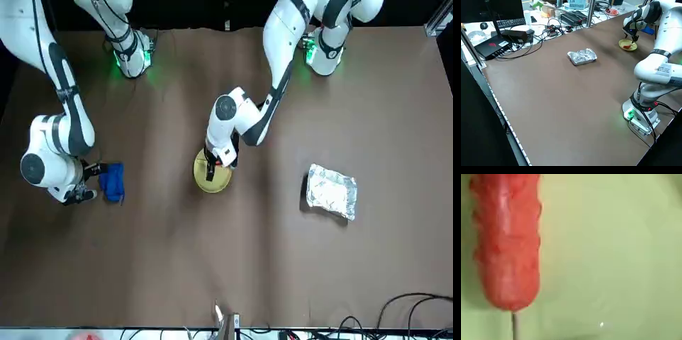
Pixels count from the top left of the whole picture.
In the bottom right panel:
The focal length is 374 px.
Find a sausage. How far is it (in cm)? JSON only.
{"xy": [507, 200], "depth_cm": 13.6}
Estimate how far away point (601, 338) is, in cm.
20.6
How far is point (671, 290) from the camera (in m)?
0.198
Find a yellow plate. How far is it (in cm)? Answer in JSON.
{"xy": [623, 287], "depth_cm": 19.6}
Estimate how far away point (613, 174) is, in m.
0.175
